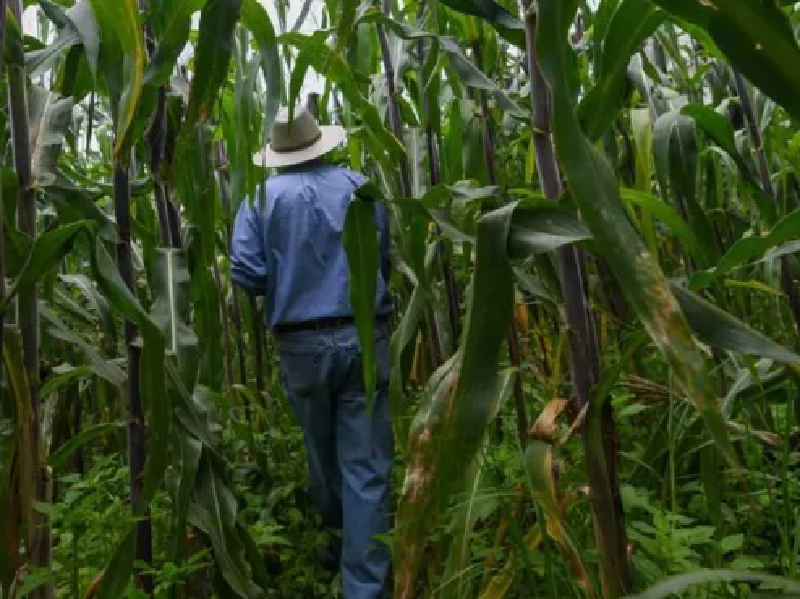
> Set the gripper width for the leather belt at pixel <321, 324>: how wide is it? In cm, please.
Just about 2.9 centimeters.
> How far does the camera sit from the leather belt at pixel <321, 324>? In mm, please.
I'd say 2854 millimeters.
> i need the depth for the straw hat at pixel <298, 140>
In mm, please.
Close to 2996 millimeters.
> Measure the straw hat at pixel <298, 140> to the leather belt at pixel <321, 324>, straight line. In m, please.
Around 0.589 meters.
